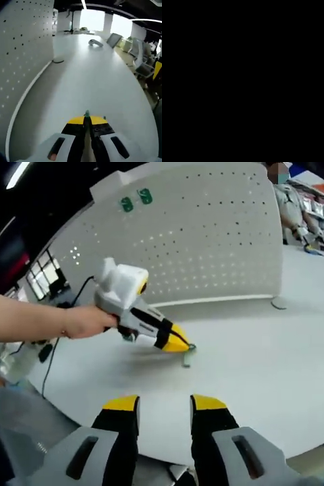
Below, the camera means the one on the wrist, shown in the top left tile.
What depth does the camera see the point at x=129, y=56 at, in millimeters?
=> 2813 mm.
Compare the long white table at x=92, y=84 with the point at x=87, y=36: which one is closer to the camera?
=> The long white table at x=92, y=84.
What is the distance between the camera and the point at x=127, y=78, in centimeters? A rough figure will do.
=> 23 cm.
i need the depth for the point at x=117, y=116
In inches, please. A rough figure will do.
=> 5 in.
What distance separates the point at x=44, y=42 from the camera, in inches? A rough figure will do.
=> 8 in.
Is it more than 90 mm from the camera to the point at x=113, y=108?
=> Yes.
